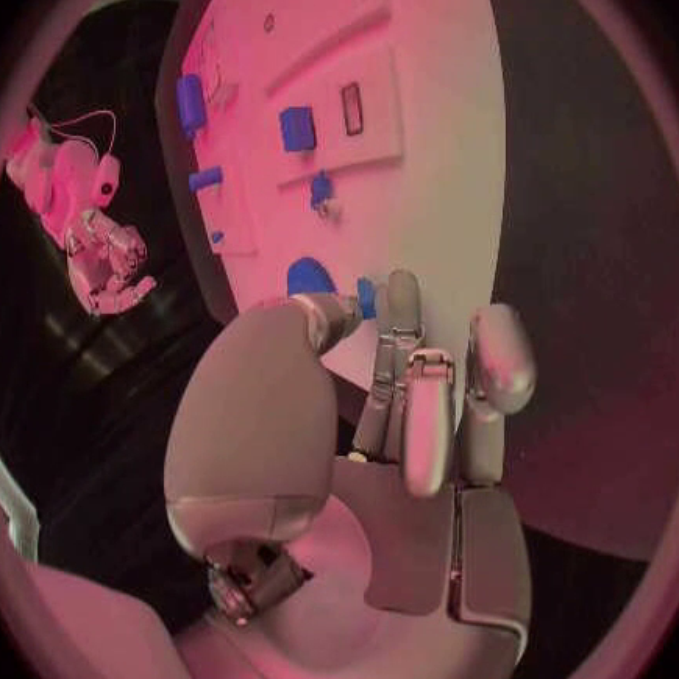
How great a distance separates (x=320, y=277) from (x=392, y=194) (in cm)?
8.4

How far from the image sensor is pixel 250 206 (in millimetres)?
214

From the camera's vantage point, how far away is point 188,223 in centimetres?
45.2

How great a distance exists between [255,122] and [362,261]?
149 mm

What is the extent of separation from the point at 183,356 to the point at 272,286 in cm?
110.8

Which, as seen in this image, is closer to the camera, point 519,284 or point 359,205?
point 519,284

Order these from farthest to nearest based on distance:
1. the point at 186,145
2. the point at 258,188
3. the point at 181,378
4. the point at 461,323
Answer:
the point at 181,378
the point at 186,145
the point at 258,188
the point at 461,323

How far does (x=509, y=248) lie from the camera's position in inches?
3.52

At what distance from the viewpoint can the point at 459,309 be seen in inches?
4.90

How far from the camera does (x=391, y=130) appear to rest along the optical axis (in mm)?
92

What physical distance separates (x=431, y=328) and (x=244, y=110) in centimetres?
23.5

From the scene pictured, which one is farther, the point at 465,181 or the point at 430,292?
the point at 430,292

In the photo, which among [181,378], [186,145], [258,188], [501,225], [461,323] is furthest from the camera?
[181,378]

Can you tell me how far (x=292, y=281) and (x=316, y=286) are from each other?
0.099 ft

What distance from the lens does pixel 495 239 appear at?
0.092 meters

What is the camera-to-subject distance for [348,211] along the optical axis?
14.2cm

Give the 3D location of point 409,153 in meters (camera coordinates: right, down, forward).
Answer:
(0.039, -0.083, 0.098)

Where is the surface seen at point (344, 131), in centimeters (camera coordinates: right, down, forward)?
(0.3, -10.1, 10.7)

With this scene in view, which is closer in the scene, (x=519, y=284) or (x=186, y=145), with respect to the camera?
(x=519, y=284)

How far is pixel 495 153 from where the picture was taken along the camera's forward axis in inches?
2.82

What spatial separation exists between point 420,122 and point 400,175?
0.091 ft

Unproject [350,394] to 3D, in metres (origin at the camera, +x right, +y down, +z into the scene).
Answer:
(0.014, 0.054, 0.264)

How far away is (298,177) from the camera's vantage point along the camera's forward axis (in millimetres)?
147
